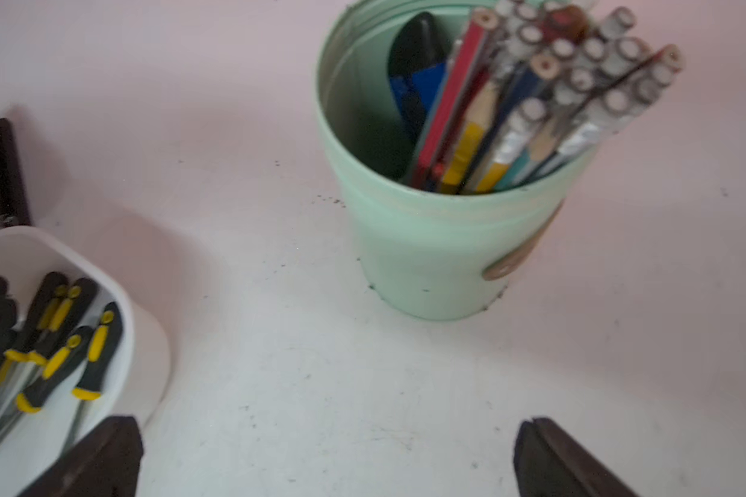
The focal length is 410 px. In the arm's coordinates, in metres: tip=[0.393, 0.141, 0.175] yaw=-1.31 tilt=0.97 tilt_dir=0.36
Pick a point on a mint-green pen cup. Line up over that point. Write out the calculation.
Mint-green pen cup: at (432, 240)
Going straight down, the gripper lands at: (380, 448)
Offset right in the picture ≈ 0.030 m
Offset up in the picture ≈ 0.066 m
Picture right, in the arm's axes = (cos(yaw), sin(yaw)) = (cos(-1.31), sin(-1.31)) = (0.258, -0.966)
Picture up, in the arm's axes = (-sin(yaw), cos(yaw)) = (0.966, 0.258)
Move = offset right × picture right + offset up × picture up = 0.030 × (0.258, -0.966) + 0.066 × (0.966, 0.258) = (0.071, -0.012) m
Goal = tip + move = (0.393, 0.141) + (0.071, -0.012) = (0.464, 0.129) m
Distance to move = √(0.071² + (-0.012)²) = 0.072 m
Lined up already (within 0.02 m)? 0.072 ≥ 0.02, so no
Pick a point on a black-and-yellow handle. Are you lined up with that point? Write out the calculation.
Black-and-yellow handle: at (67, 358)
Going straight down, the gripper lands at: (380, 448)
Offset right in the picture ≈ -0.218 m
Offset up in the picture ≈ 0.050 m
Picture right, in the arm's axes = (cos(yaw), sin(yaw)) = (cos(-1.31), sin(-1.31)) = (0.258, -0.966)
Picture up, in the arm's axes = (-sin(yaw), cos(yaw)) = (0.966, 0.258)
Move = offset right × picture right + offset up × picture up = -0.218 × (0.258, -0.966) + 0.050 × (0.966, 0.258) = (-0.008, 0.223) m
Goal = tip + move = (0.393, 0.141) + (-0.008, 0.223) = (0.385, 0.364) m
Distance to move = √((-0.008)² + 0.223²) = 0.223 m
Lined up (within 0.02 m)? 0.223 ≥ 0.02, so no
